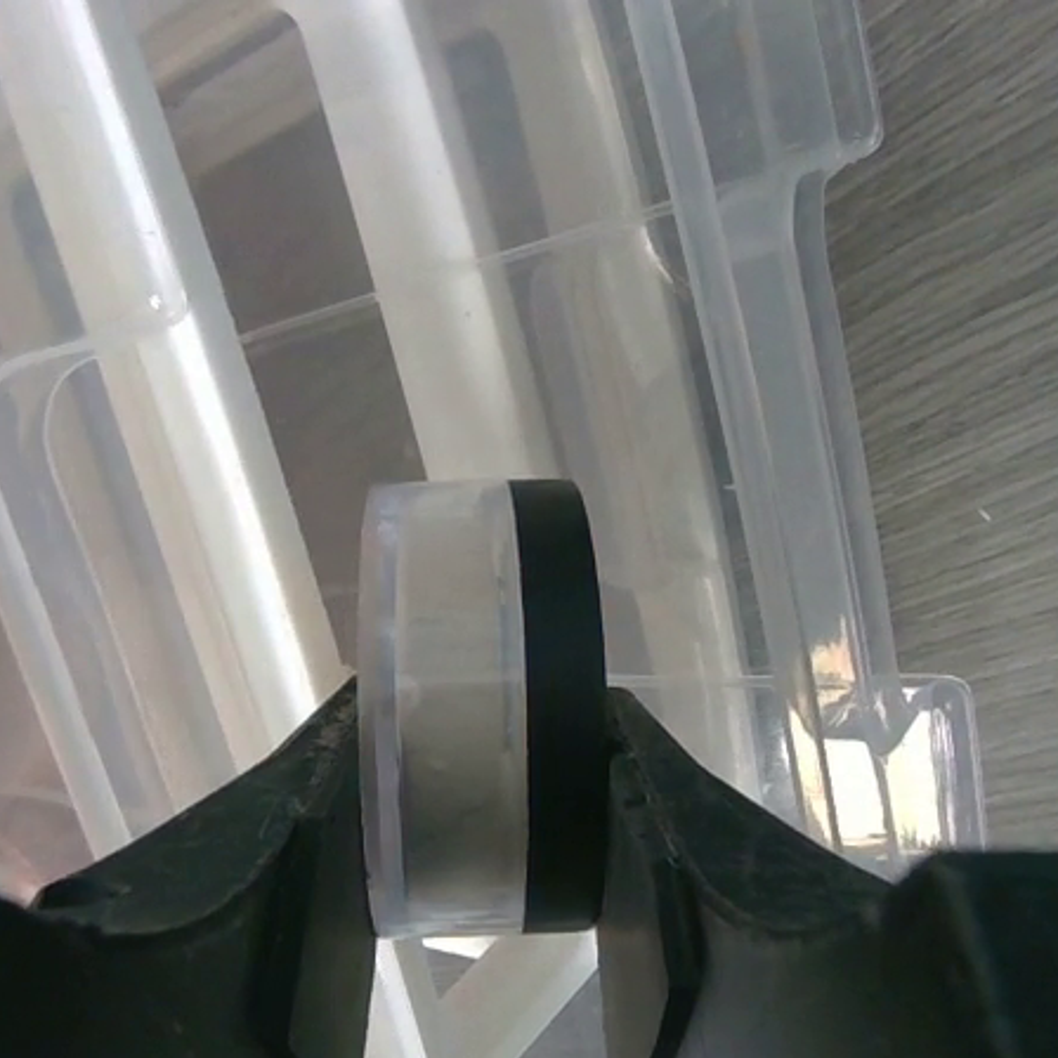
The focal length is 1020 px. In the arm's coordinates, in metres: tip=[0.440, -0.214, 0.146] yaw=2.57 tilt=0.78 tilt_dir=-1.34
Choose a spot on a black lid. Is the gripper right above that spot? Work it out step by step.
Black lid: at (563, 709)
Where the gripper would land: (794, 499)
Offset right in the image ≈ 0.024 m (measured parallel to the ground, though from here the point appears left of the landing spot)
Offset up in the image ≈ 0.013 m (measured parallel to the ground, though from here the point appears below the landing spot)
Image right, in the arm's axes = (cos(yaw), sin(yaw)) = (cos(2.57), sin(2.57)) = (-0.841, 0.541)
Image up, in the arm's axes = (-sin(yaw), cos(yaw)) = (-0.541, -0.841)
Move = offset right * image right + offset up * image up = 0.024 * (-0.841, 0.541) + 0.013 * (-0.541, -0.841) = (-0.027, 0.002) m
New position = tip + move = (0.440, -0.214) + (-0.027, 0.002) = (0.413, -0.212) m
Length of the move = sqrt((-0.027)^2 + 0.002^2) = 0.027 m
Lined up (within 0.02 m)? 0.027 >= 0.02, so no
